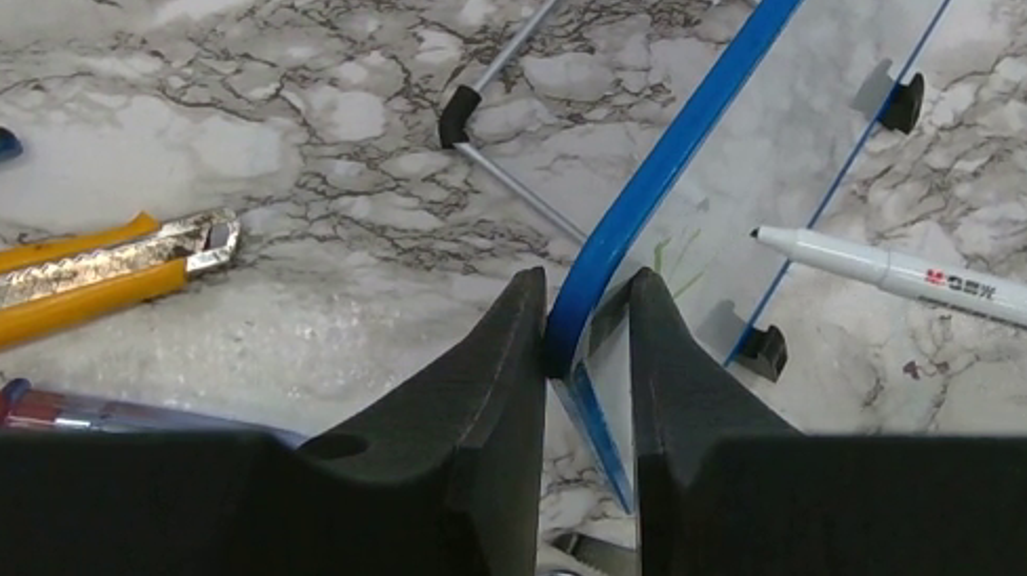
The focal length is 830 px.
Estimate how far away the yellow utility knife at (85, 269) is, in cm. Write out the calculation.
Actual size ≈ 2.7 cm
Edge pixels: (75, 239), (100, 314)
Size in the image = √((100 − 75)² + (314 − 239)²) = 79 px
Distance = focal length × actual size / size in the image = 830 × 2.7 / 79 = 28.4 cm
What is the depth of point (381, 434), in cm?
7.8
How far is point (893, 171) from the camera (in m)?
0.398
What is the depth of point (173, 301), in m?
0.291
